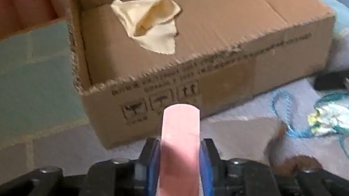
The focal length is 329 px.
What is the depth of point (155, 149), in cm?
13.0
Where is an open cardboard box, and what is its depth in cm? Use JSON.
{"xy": [206, 63], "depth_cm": 27.1}
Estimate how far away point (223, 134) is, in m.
0.282
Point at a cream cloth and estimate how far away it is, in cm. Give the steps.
Pixel: (150, 20)
Edge pixels: (116, 17), (175, 26)
Size in pixels = sqrt((175 - 116)^2 + (26 - 17)^2) = 60 px
True size ≈ 7.8 cm
Depth = focal length * true size / size in pixels = 329 * 7.8 / 60 = 42.8 cm
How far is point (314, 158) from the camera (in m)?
0.260
